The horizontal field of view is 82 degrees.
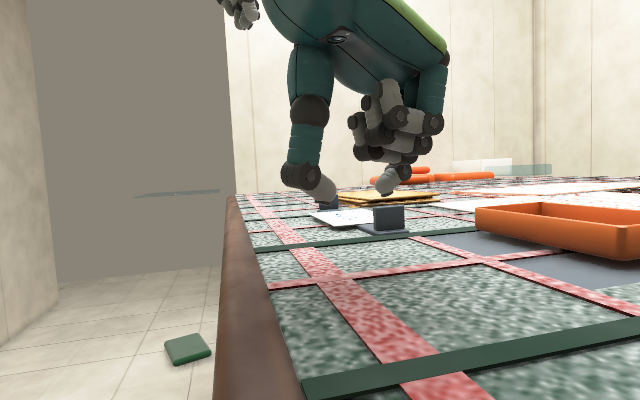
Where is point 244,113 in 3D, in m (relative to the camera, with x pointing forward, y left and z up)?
(1.933, 0.399, 0.457)

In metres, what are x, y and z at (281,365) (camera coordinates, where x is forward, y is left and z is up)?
(0.138, 0.015, -0.062)

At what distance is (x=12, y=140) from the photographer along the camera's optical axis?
6.866 ft

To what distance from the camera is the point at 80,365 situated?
64.52 inches

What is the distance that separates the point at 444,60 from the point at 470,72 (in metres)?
2.320

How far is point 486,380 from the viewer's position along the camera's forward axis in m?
0.117

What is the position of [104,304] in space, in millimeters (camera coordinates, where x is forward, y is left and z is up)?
(2439, 1436, -696)

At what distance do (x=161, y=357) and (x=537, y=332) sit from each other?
1854 mm

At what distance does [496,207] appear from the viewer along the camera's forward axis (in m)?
0.357

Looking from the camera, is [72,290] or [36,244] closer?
[36,244]

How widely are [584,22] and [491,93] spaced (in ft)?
1.854

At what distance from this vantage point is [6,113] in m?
2.053

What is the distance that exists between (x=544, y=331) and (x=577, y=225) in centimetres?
13.4

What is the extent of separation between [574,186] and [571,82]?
172.7 cm

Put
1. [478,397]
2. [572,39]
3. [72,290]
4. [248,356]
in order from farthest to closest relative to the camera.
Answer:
[72,290] → [572,39] → [248,356] → [478,397]

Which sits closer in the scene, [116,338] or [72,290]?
[116,338]

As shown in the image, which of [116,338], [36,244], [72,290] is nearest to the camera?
[116,338]

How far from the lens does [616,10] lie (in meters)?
1.851

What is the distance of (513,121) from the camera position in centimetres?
233.9

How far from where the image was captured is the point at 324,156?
2.053 metres

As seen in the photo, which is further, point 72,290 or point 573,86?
point 72,290

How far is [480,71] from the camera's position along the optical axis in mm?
2258

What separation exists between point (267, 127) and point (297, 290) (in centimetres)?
182.6
